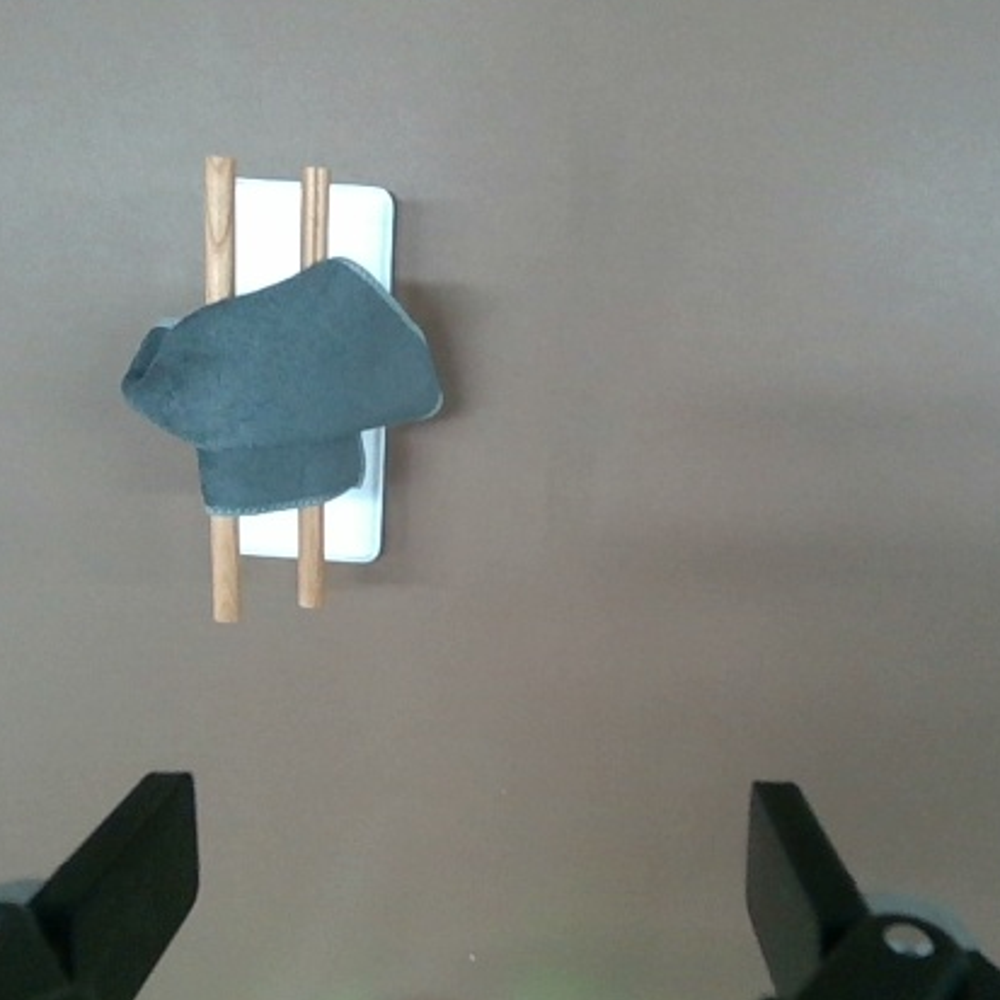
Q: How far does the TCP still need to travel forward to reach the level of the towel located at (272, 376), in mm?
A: Approx. 313 millimetres.
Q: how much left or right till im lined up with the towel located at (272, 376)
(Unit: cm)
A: Close to 12.2 centimetres to the left.
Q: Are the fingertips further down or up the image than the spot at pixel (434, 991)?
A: In the image, the fingertips appear further up.
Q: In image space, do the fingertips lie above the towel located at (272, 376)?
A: No.
